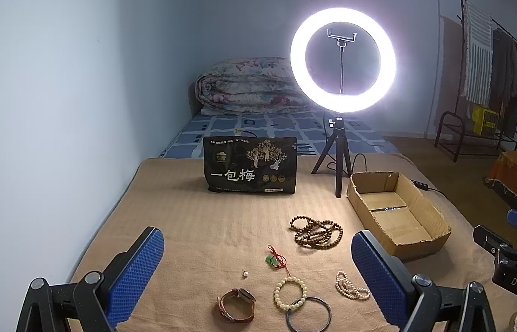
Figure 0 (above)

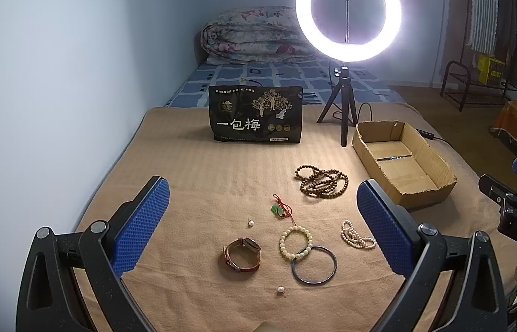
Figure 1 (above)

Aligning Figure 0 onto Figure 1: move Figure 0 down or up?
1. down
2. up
2
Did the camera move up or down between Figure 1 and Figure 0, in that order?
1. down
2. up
2
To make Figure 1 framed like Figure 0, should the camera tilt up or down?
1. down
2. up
2
